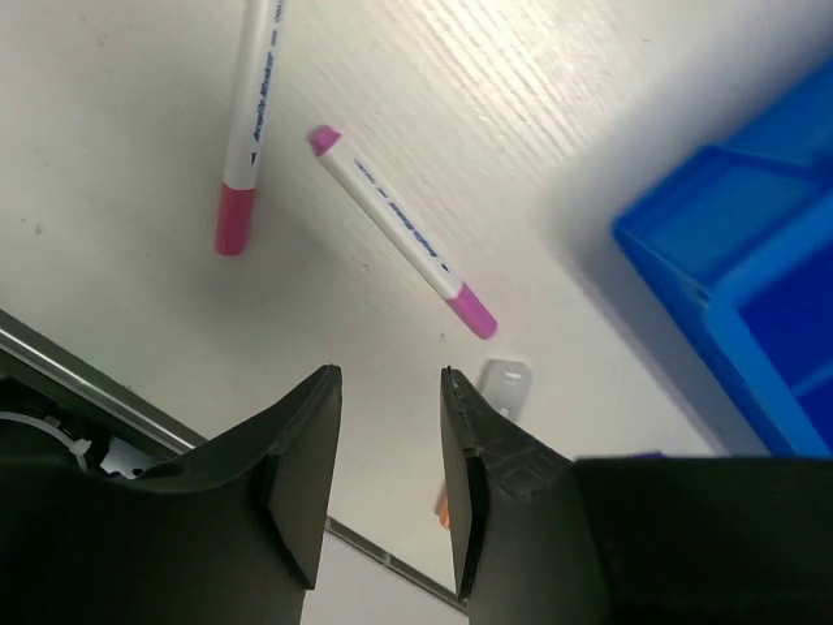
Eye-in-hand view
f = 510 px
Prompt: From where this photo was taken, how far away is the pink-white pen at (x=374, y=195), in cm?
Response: 22.1 centimeters

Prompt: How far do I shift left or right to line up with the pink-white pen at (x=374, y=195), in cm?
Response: Left: 0.9 centimeters

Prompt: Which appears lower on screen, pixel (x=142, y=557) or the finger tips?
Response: Pixel (x=142, y=557)

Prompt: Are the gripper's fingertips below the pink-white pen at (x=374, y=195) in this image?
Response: Yes

